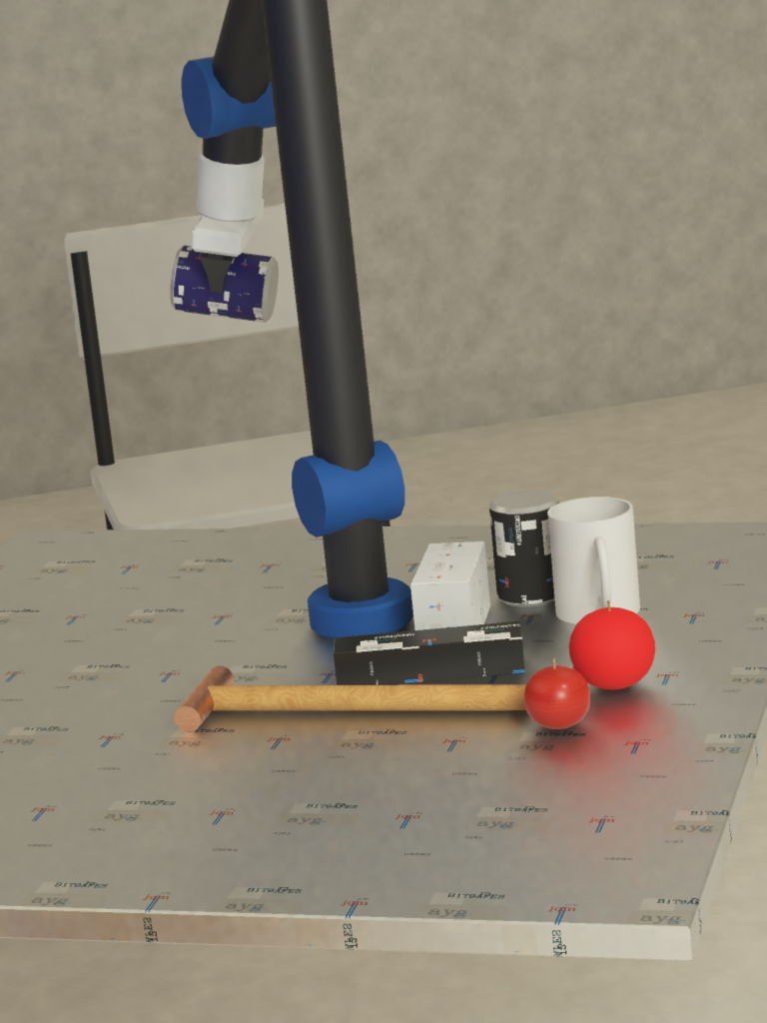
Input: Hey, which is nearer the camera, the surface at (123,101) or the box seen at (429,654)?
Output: The box seen at (429,654).
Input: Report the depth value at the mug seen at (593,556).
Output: ~8.9 ft.
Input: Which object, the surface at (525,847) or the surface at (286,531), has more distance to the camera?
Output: The surface at (286,531).
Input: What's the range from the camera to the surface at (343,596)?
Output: ~9.1 ft.
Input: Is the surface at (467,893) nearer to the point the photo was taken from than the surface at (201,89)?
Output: Yep.
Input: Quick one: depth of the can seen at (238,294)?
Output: ~9.6 ft.
